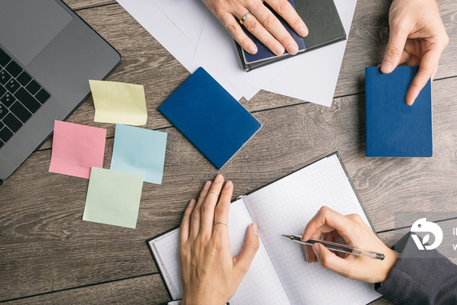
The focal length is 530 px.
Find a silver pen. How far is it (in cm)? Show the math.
Position in the image: (337, 247)
Opposite edges: (281, 235), (384, 257)
Apparent size = √((384 − 281)² + (257 − 235)²) = 105 px
Physical size ≈ 13.7 cm
Depth = focal length × physical size / apparent size = 530 × 13.7 / 105 = 69.2 cm
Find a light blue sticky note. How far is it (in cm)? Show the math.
Position in the image: (139, 152)
Opposite edges: (115, 132), (163, 171)
Apparent size = √((163 − 115)² + (171 − 132)²) = 62 px
Physical size ≈ 8.7 cm
Depth = focal length × physical size / apparent size = 530 × 8.7 / 62 = 74.4 cm
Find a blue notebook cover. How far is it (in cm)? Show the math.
Position in the image: (210, 117)
Opposite edges: (177, 88), (241, 146)
Apparent size = √((241 − 177)² + (146 − 88)²) = 86 px
Physical size ≈ 12.4 cm
Depth = focal length × physical size / apparent size = 530 × 12.4 / 86 = 76.4 cm
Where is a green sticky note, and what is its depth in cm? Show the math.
Position in the image: (113, 198)
Opposite edges: (100, 223), (126, 172)
Apparent size = √((126 − 100)² + (223 − 172)²) = 57 px
Physical size ≈ 8.0 cm
Depth = focal length × physical size / apparent size = 530 × 8.0 / 57 = 74.4 cm
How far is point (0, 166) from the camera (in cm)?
73.3
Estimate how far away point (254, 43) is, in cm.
74.6
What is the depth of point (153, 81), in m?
0.764
